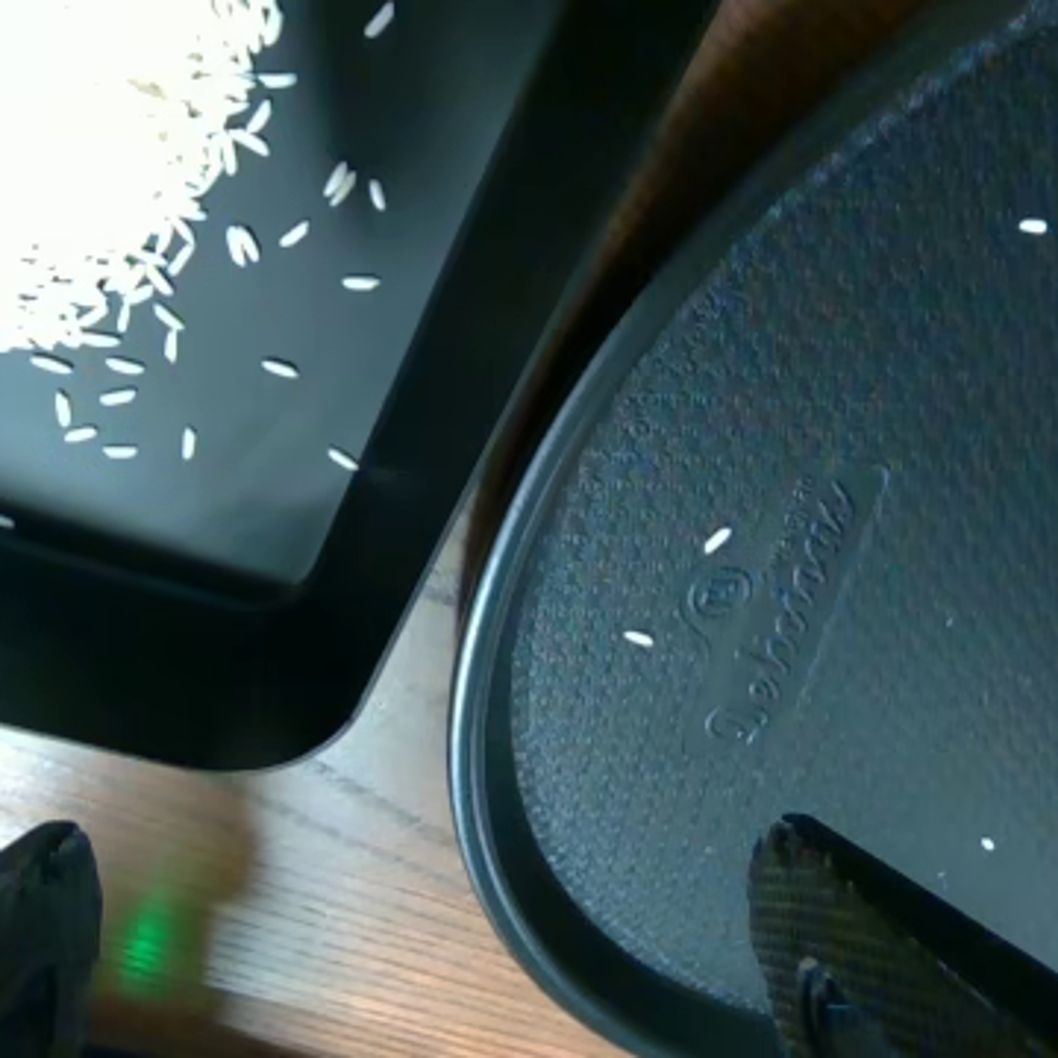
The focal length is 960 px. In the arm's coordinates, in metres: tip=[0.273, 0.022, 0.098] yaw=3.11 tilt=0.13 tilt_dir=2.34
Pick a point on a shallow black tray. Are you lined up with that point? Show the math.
Shallow black tray: at (163, 627)
Going straight down, the gripper lands at: (374, 421)
Error right in the image ≈ -0.046 m
Error up in the image ≈ -0.044 m
Image right, in the arm's axes = (cos(yaw), sin(yaw)) = (cos(3.11), sin(3.11)) = (-1.000, 0.032)
Image up, in the arm's axes = (-sin(yaw), cos(yaw)) = (-0.032, -1.000)
Move = error right · image right + error up · image up = -0.046 · (-1.000, 0.032) + (-0.044) · (-0.032, -1.000) = (0.047, 0.043) m
Target = tip + move = (0.273, 0.022) + (0.047, 0.043) = (0.320, 0.065) m
Distance to move = √(0.047² + 0.043²) = 0.064 m
Lined up (within 0.02 m)? 0.064 ≥ 0.02, so no
